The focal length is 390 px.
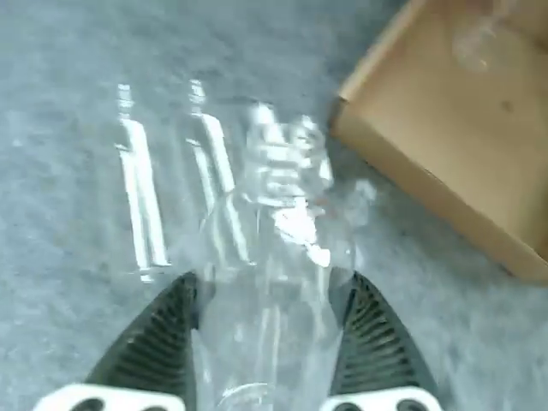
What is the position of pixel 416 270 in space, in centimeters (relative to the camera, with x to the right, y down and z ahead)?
(7.8, 3.8, 22.9)

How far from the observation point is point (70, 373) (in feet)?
0.678

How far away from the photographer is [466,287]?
0.228 meters

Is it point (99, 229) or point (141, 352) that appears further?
point (99, 229)

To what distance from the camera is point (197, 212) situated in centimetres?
23.2

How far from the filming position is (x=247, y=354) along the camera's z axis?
126 millimetres

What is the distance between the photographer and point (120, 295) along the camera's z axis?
218 mm

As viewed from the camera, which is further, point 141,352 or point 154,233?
point 154,233

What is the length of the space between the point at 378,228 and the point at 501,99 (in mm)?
122

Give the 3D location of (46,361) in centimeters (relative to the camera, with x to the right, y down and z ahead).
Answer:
(-12.8, 8.4, 20.8)

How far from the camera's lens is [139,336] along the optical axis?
0.088 meters

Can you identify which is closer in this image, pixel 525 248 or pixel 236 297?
pixel 236 297

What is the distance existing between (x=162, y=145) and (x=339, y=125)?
0.359 ft

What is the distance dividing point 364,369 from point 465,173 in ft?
0.625

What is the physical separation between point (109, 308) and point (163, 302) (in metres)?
0.135

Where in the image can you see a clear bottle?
(275, 256)

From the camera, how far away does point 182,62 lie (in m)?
0.253

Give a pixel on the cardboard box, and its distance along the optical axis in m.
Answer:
[446,129], 0.249 m

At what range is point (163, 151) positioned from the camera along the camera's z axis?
24.0 cm
